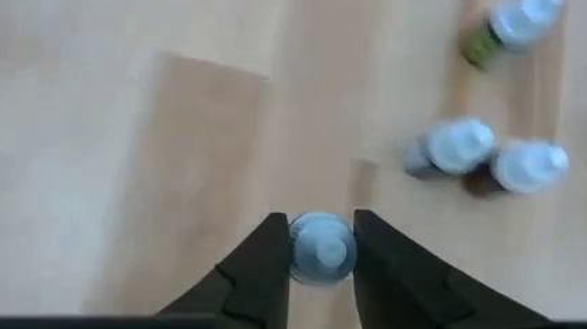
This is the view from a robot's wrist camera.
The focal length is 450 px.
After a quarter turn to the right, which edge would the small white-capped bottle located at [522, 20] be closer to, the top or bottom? bottom
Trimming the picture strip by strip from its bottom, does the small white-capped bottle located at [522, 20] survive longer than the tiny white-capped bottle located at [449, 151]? yes
